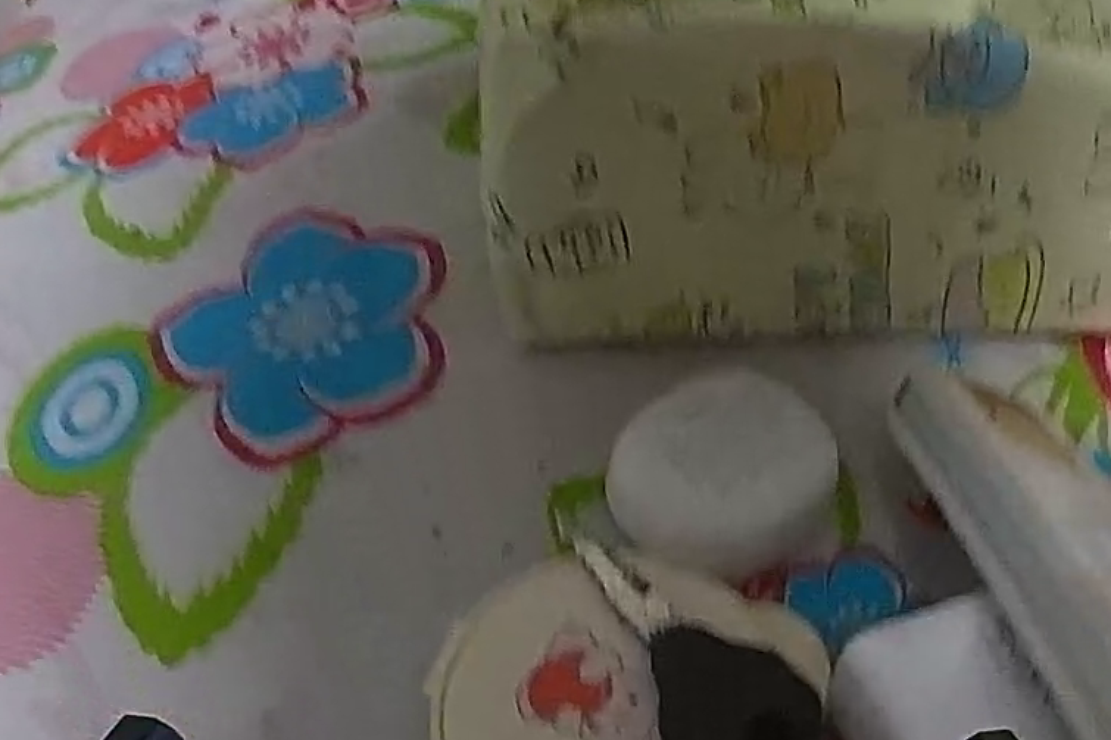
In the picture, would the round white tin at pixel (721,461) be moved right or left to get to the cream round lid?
left
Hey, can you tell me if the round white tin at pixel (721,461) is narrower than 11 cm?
yes
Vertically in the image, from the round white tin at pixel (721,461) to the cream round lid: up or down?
down
